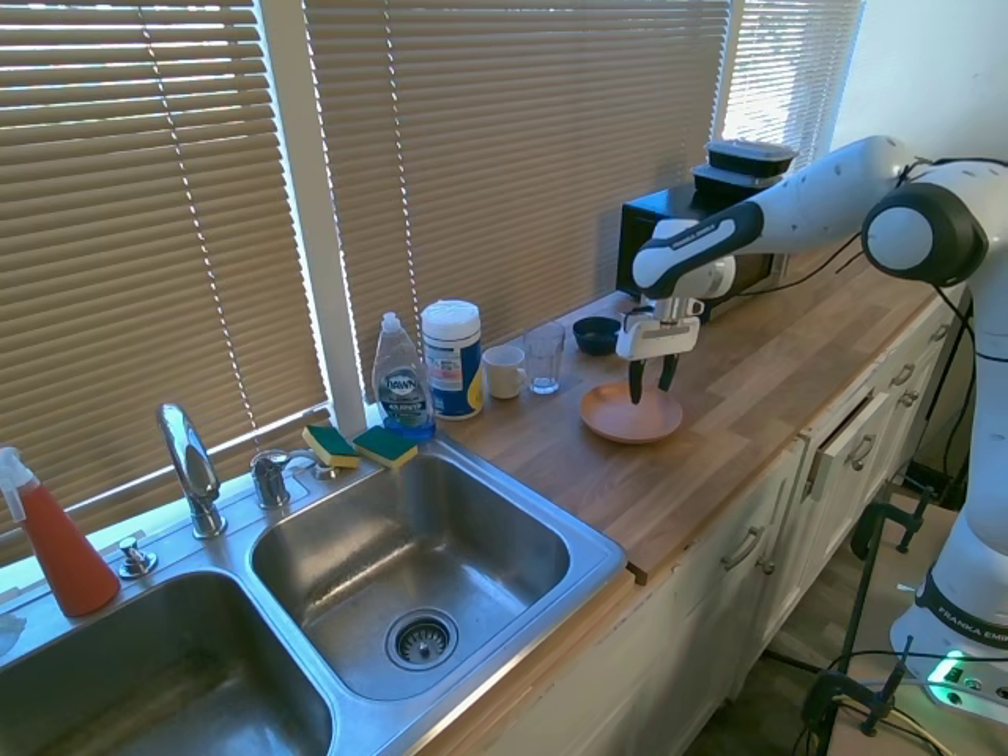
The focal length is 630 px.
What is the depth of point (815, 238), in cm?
83.8
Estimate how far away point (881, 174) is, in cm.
73.8
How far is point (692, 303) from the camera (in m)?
1.169
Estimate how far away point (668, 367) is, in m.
1.238
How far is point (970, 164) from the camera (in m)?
0.701
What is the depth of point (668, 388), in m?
1.249
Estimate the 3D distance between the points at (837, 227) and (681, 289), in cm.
25.8
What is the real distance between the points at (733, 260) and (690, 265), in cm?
13.8
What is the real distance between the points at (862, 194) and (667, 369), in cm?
53.6
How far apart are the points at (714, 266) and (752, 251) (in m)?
0.133
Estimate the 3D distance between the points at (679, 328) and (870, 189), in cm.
48.1
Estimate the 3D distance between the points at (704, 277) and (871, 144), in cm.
31.8
